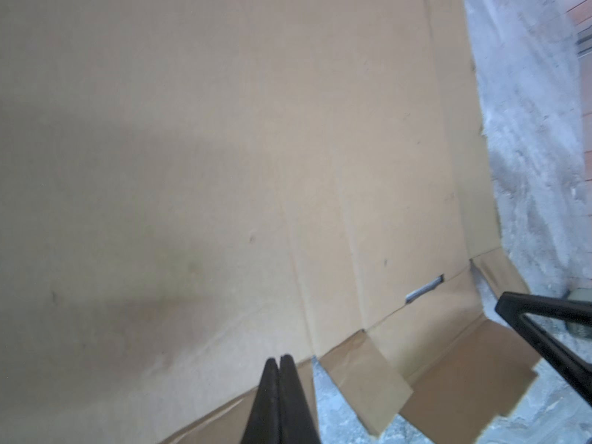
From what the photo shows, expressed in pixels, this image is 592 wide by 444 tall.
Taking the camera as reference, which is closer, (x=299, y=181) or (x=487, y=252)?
(x=299, y=181)

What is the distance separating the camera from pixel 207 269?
0.440 ft

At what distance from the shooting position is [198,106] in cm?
13.8

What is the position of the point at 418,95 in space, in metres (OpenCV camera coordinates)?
(0.115, -0.111, 0.247)

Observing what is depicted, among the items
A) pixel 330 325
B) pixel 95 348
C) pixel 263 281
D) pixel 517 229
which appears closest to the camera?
pixel 95 348

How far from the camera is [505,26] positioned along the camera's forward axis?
357mm

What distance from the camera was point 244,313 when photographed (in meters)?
0.143

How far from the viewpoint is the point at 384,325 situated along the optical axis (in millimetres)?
203

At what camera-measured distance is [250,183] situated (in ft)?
0.494

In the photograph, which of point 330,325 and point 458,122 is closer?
point 330,325

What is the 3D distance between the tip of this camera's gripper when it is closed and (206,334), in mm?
57

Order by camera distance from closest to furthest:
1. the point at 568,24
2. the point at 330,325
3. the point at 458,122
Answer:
1. the point at 330,325
2. the point at 458,122
3. the point at 568,24

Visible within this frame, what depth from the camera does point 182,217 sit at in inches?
5.08

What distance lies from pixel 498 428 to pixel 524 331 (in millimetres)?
175

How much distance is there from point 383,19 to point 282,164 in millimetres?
167

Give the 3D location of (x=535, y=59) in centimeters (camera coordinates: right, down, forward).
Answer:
(35.8, -22.8, 40.8)

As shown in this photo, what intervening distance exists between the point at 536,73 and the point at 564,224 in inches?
8.84

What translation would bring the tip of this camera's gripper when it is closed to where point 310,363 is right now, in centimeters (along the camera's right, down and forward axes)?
(1.7, 3.5, 7.2)

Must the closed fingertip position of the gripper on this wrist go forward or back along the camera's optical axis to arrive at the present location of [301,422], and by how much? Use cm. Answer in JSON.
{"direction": "back", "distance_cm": 2.9}

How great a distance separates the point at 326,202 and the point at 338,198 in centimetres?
1.1

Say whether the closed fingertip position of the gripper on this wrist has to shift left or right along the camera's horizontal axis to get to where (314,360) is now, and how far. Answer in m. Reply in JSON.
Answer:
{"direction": "right", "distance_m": 0.019}

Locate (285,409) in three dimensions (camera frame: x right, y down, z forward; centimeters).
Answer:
(-0.3, 4.8, 6.7)

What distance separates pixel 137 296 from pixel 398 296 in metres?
0.192

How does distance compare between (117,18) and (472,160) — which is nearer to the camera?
(117,18)

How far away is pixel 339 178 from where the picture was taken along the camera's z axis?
0.188 metres

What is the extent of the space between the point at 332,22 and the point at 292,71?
5.8 cm

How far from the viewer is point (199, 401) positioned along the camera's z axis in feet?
0.416
